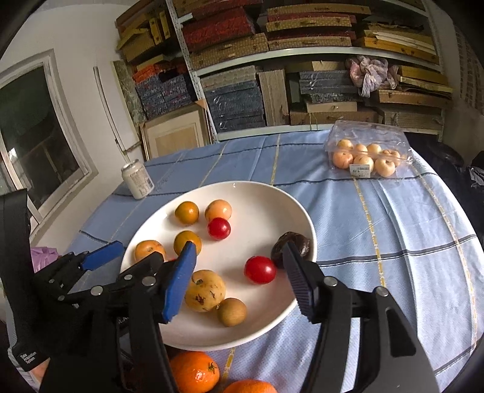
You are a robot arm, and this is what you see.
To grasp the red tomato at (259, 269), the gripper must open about 3.2 centimeters.
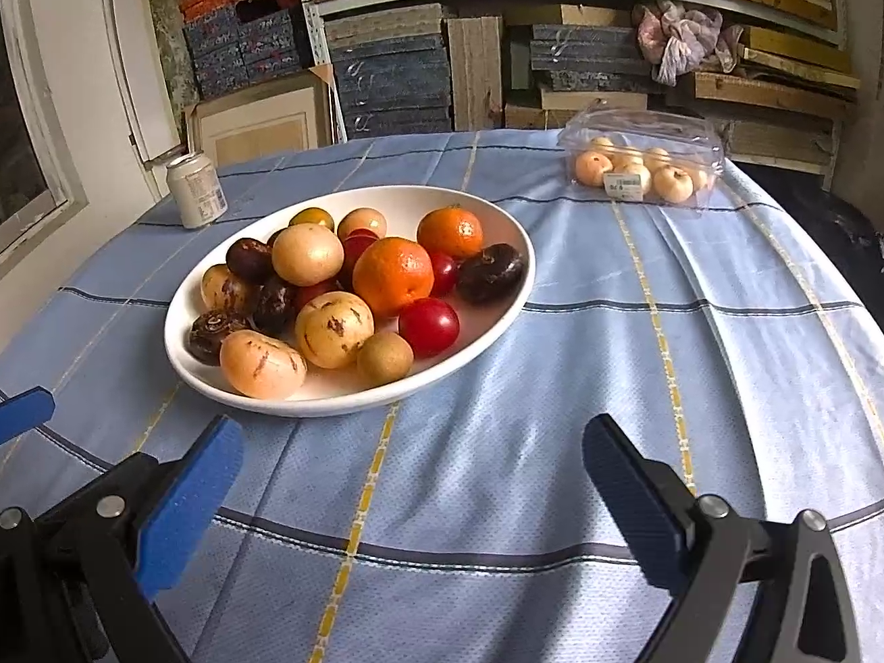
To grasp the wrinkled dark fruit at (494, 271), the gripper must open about 3.0 centimeters.
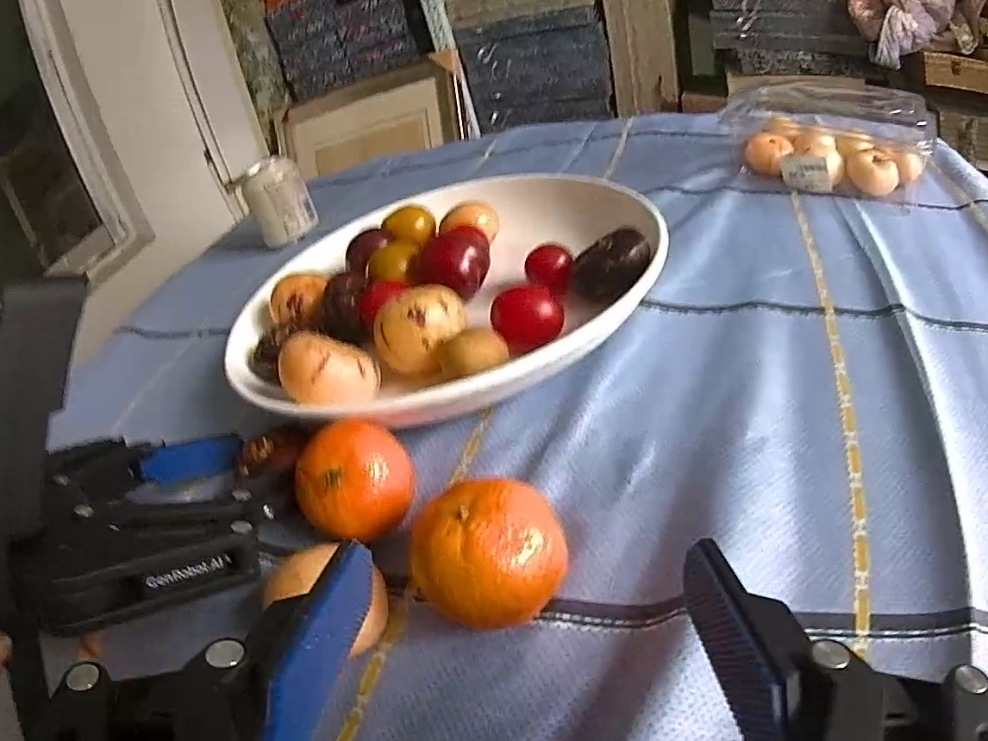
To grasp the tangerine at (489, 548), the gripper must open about 4.6 centimeters.
